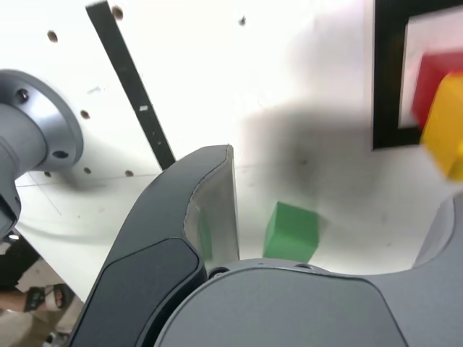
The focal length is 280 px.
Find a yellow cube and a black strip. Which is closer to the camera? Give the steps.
Yellow cube: at (443, 134), depth ≈ 14.0 cm
Black strip: at (103, 22), depth ≈ 20.7 cm
Compare the depths: 14.0 < 20.7
Closer: yellow cube
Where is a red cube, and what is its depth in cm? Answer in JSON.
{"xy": [439, 65], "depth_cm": 15.8}
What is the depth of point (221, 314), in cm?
5.5
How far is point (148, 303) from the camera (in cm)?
6.2
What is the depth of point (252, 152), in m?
0.246
